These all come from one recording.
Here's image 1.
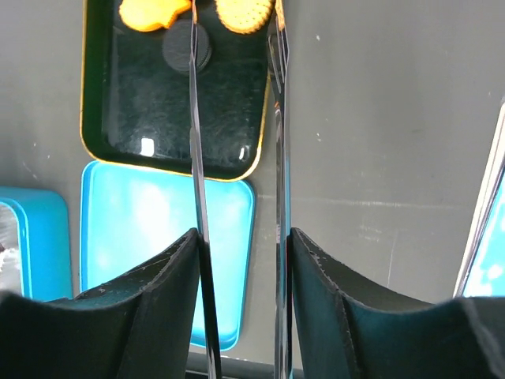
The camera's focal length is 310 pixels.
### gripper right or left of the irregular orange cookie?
right

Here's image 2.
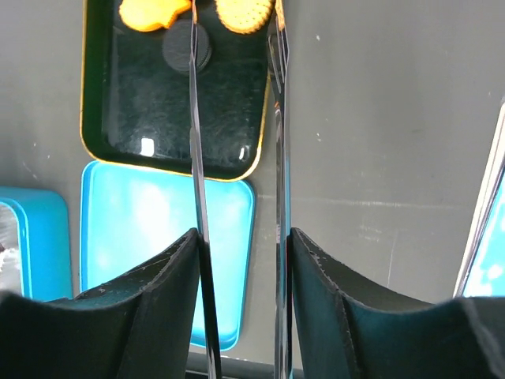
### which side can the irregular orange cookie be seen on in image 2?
left

